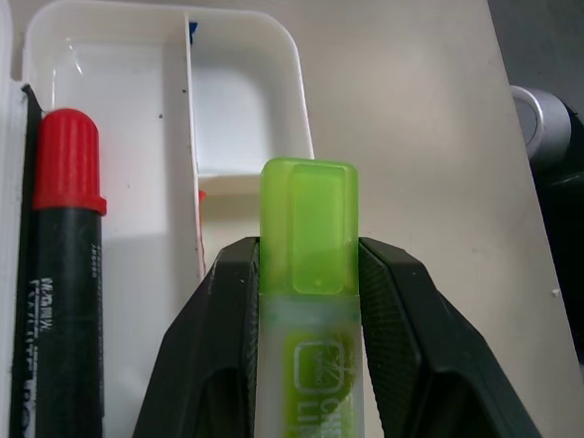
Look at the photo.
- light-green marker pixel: <309, 280>
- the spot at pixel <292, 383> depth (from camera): 0.082 m
